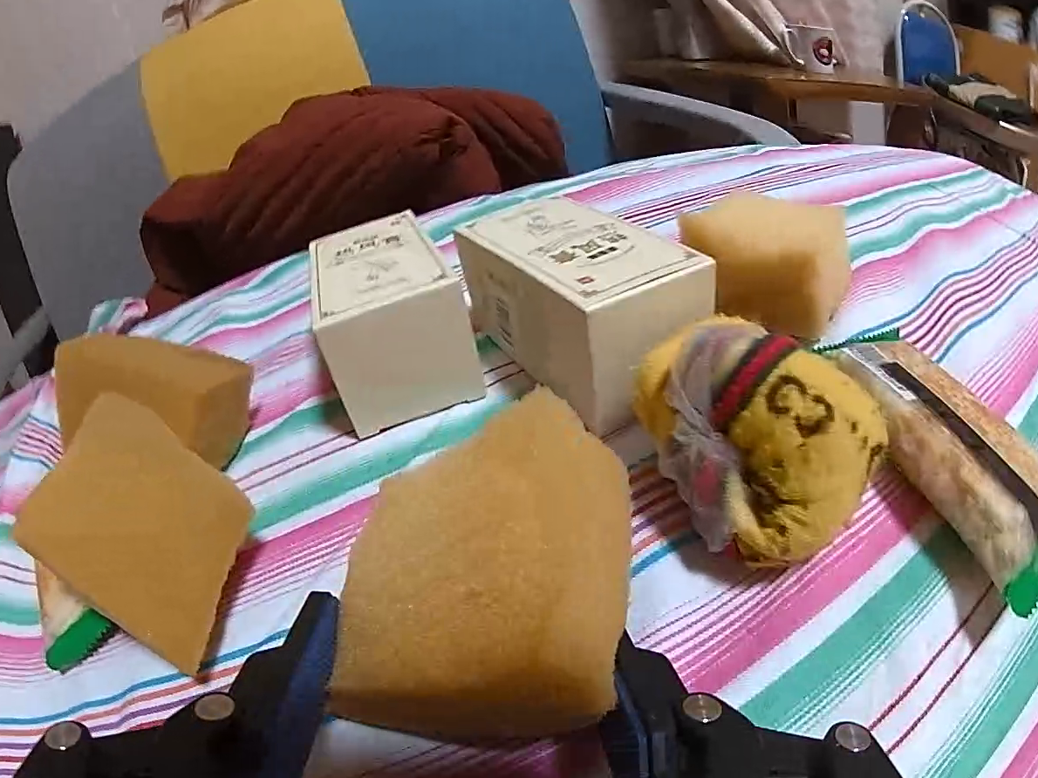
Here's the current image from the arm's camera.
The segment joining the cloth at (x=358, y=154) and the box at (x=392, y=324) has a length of 15 in.
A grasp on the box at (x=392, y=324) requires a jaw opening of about 2 in.
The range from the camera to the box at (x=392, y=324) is 7 in.
